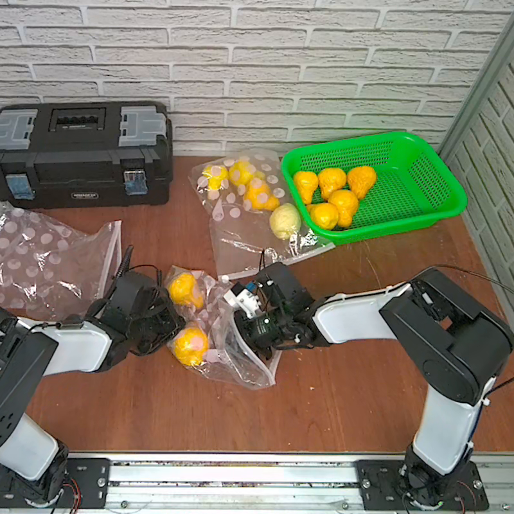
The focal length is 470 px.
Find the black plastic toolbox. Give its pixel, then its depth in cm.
(65, 155), 98.8 cm
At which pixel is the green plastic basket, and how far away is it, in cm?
(385, 183), 116.4 cm
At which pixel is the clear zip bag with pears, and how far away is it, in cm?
(239, 193), 107.7 cm
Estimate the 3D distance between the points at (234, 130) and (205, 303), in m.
0.482
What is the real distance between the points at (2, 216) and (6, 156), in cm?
12.6
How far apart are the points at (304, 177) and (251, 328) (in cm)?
42.5
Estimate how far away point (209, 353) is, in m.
0.845
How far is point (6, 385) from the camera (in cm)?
45.8
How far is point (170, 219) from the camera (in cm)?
111.4
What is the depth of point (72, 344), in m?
0.573
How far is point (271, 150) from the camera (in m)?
1.184
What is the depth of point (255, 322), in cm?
83.4
